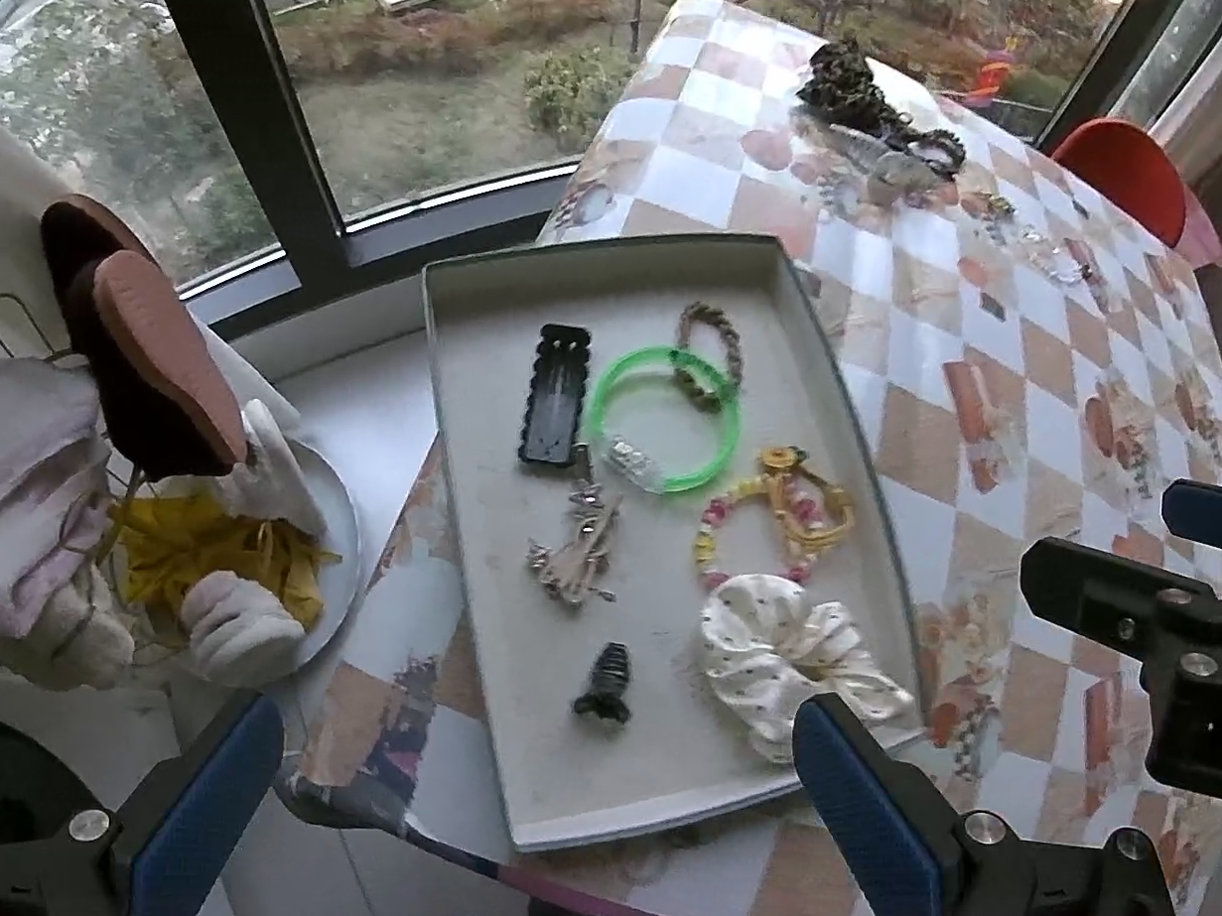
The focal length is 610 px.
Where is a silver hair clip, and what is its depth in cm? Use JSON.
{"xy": [570, 569], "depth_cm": 28.5}
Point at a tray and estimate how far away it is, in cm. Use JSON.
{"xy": [576, 784], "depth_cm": 27.0}
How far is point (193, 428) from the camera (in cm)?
44.0
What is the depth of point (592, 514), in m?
0.296
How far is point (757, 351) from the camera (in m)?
0.333
